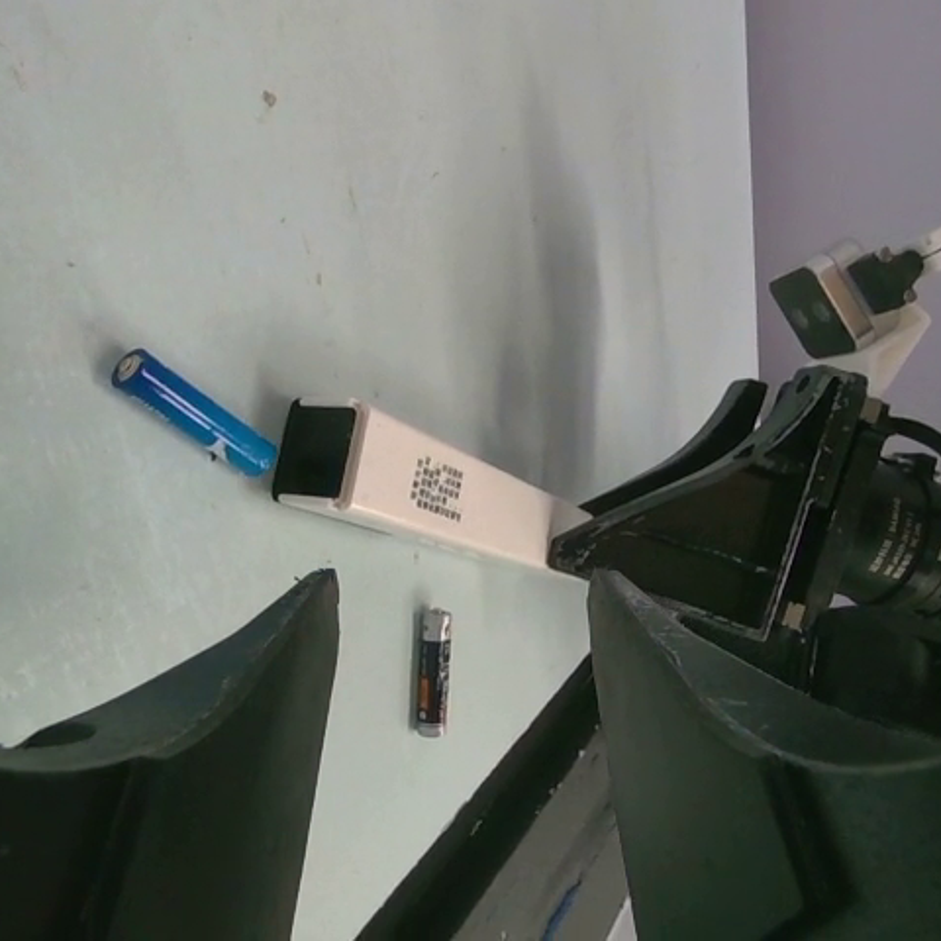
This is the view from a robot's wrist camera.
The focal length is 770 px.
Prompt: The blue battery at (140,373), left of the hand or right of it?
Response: left

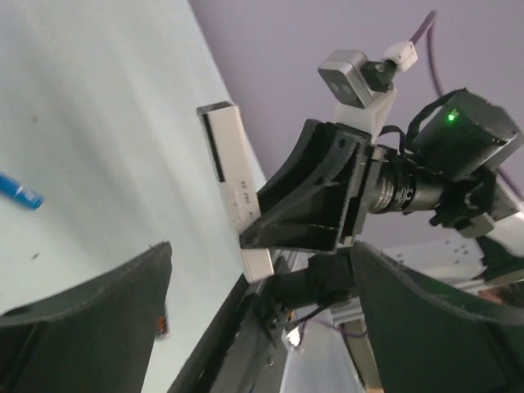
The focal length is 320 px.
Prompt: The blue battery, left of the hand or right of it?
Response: left

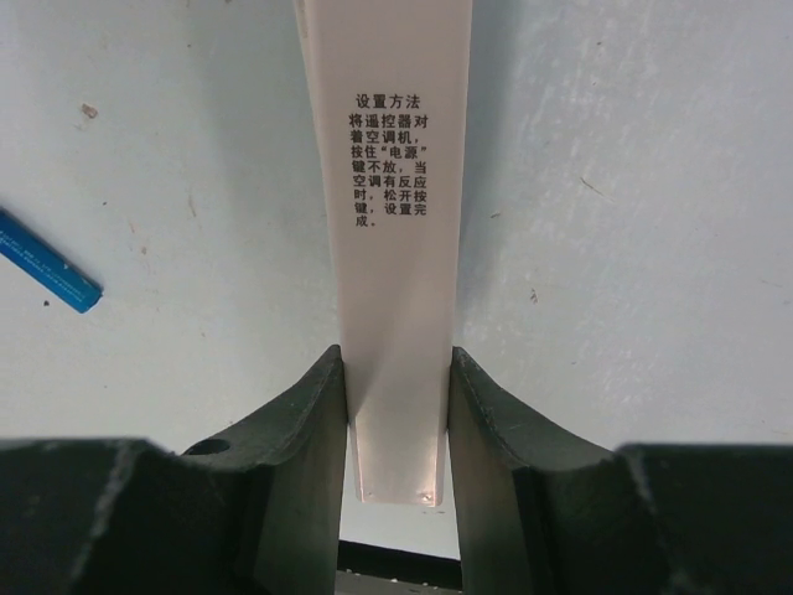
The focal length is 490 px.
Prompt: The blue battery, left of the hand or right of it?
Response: left

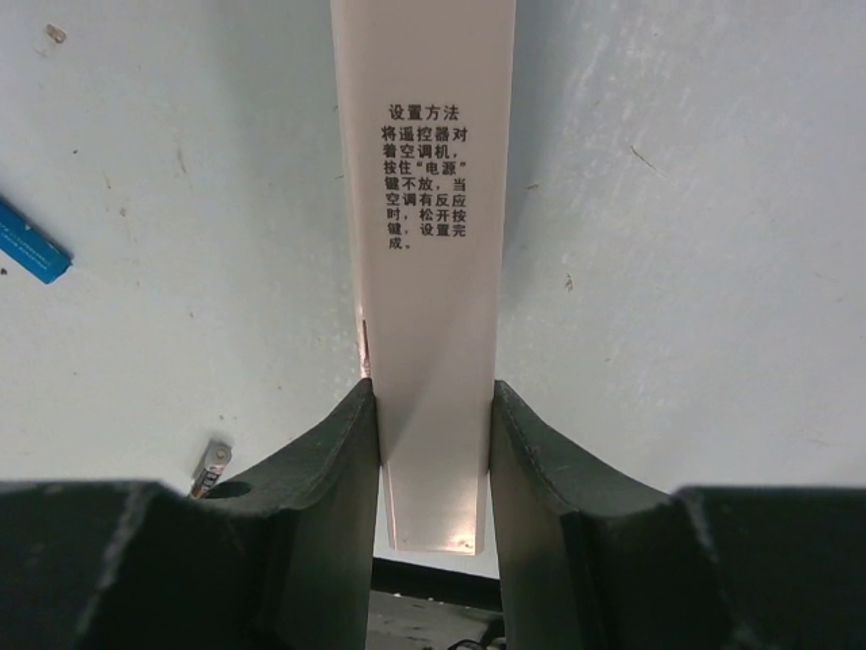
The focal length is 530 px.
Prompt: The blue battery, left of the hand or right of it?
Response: left

